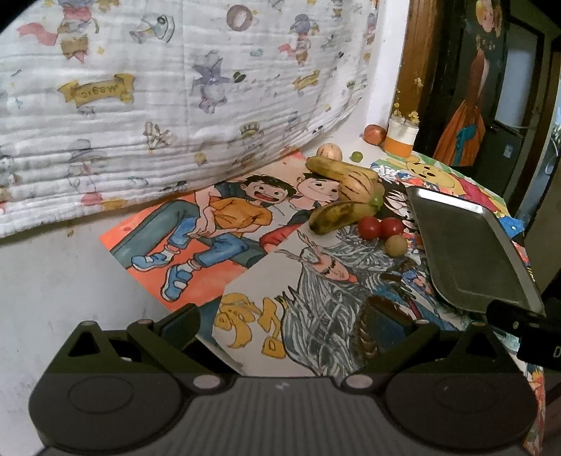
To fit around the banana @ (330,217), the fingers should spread 3.1 cm.
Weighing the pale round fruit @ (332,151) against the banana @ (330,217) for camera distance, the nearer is the banana.
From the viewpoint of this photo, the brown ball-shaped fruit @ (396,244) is 27.3 cm away.
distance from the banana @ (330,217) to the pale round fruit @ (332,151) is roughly 21.3 cm
